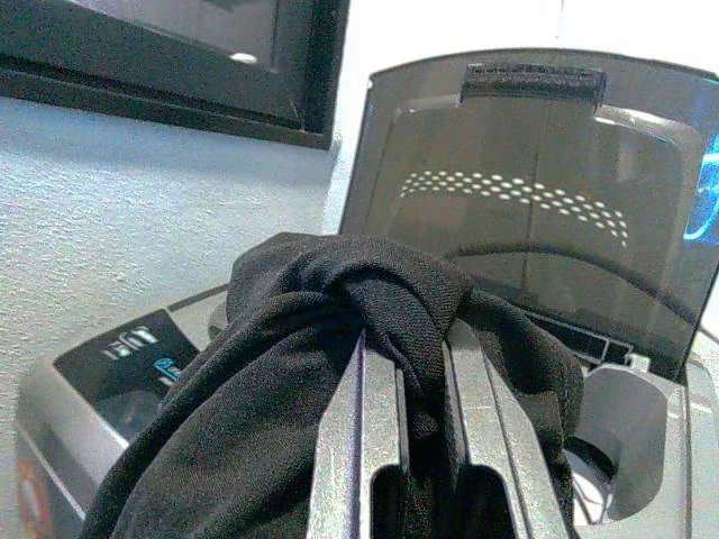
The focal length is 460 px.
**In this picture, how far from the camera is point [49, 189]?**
about 17.9 inches

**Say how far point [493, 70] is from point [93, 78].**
about 17.1 inches

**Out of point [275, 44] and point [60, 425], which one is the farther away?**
point [275, 44]

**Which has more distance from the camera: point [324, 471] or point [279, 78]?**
point [279, 78]

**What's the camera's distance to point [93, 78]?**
about 18.7 inches

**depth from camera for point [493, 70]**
about 20.3 inches

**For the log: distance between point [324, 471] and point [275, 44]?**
about 28.3 inches

